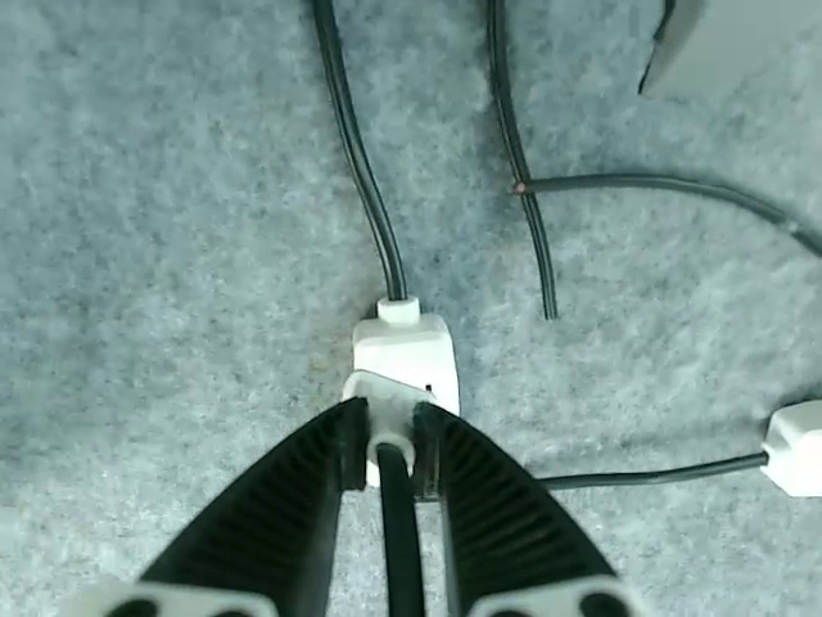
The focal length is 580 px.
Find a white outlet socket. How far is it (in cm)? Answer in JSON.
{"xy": [405, 345], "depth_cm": 15.9}
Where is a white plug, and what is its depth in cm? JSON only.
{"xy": [387, 402], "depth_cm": 13.6}
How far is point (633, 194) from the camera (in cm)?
17.2
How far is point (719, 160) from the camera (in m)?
0.17
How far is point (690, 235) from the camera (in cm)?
18.0
